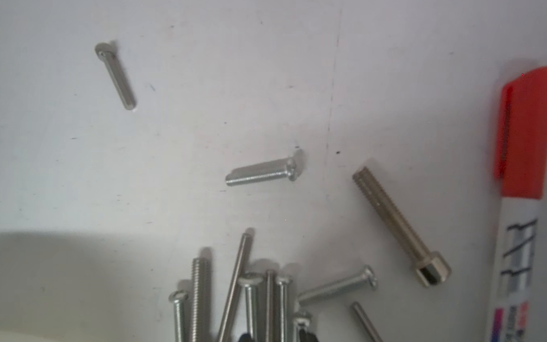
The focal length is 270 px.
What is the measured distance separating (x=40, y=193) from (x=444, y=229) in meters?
0.21

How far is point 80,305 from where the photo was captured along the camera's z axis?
0.14m

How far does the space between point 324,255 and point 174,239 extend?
74 mm

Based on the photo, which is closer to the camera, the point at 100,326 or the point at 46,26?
the point at 100,326

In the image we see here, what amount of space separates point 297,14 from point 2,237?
208 mm

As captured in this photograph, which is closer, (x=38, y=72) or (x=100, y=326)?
(x=100, y=326)

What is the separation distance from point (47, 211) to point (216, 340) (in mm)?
122

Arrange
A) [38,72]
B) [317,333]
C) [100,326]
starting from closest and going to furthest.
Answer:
[317,333], [100,326], [38,72]

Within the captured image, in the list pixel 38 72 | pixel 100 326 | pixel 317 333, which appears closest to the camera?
pixel 317 333

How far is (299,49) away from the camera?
12.6 centimetres

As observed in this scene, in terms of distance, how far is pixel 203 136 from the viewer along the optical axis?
133 mm

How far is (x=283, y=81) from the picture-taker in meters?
0.13

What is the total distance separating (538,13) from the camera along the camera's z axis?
0.10 meters

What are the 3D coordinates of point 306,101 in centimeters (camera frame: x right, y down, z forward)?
(1.5, -2.8, 12.2)

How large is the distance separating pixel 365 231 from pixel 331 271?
0.070ft

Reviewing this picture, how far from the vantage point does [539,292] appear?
3.72 inches

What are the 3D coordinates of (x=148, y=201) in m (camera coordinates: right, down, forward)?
(-0.065, 0.015, 0.137)

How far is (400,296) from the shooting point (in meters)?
0.10

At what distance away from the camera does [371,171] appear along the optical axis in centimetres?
11.3

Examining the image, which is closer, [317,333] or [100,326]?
[317,333]

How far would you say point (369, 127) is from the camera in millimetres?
115

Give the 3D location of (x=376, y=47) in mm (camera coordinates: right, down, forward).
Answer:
(43, -47, 117)

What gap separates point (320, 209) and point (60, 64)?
168 millimetres
